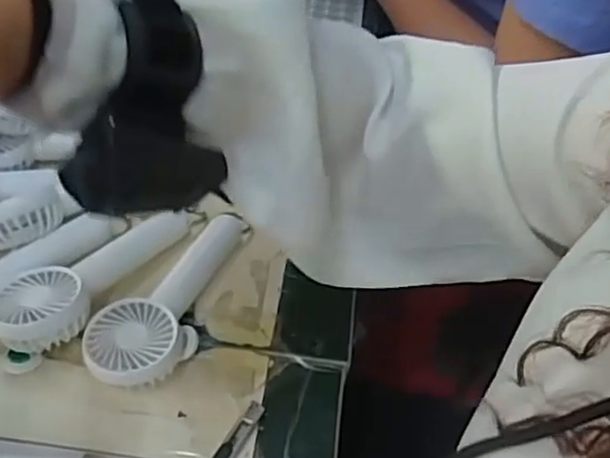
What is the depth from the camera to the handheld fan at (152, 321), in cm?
45.6
